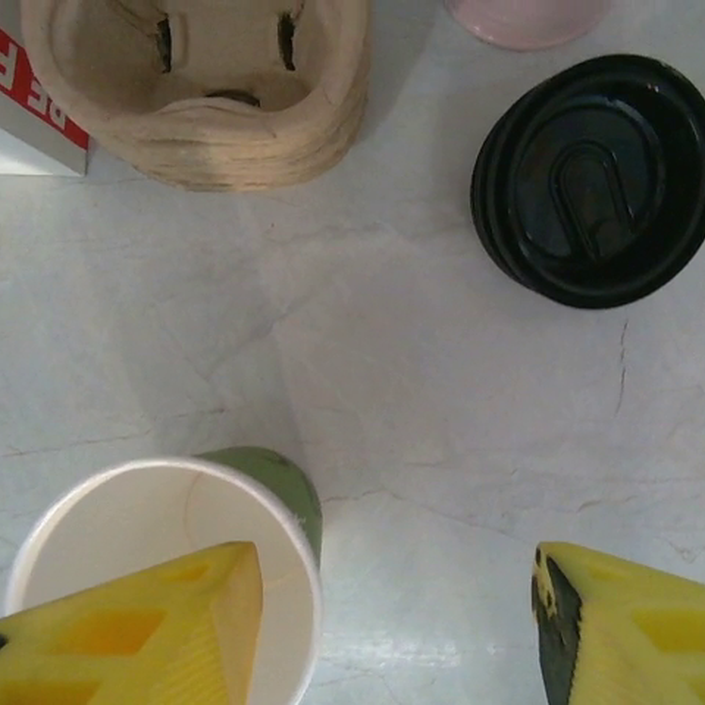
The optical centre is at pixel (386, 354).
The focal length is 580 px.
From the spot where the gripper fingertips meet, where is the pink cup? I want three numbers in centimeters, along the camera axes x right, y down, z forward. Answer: (6.3, -18.7, 17.2)
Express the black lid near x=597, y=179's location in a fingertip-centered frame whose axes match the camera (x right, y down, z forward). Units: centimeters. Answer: (8.1, -10.4, 13.2)
